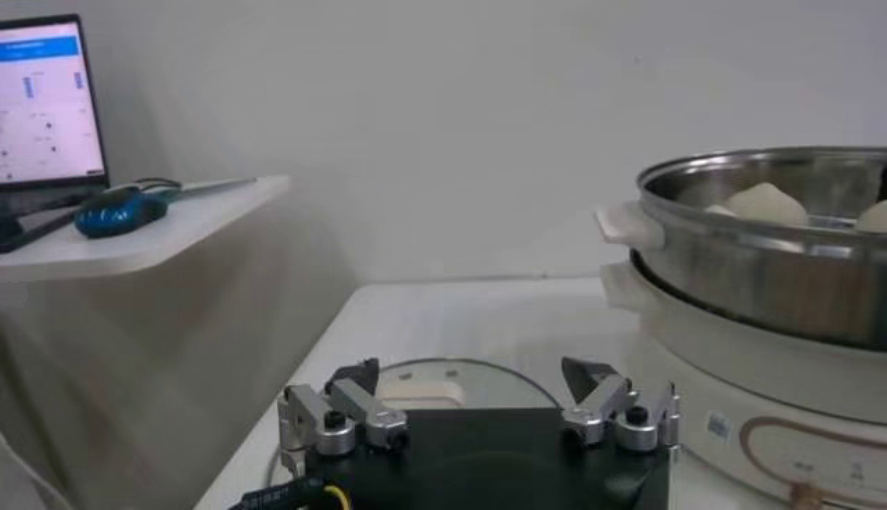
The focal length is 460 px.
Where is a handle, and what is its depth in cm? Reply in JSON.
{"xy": [629, 229], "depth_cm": 36.8}
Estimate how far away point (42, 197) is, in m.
0.673
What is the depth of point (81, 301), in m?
0.883
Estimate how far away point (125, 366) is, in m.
0.931
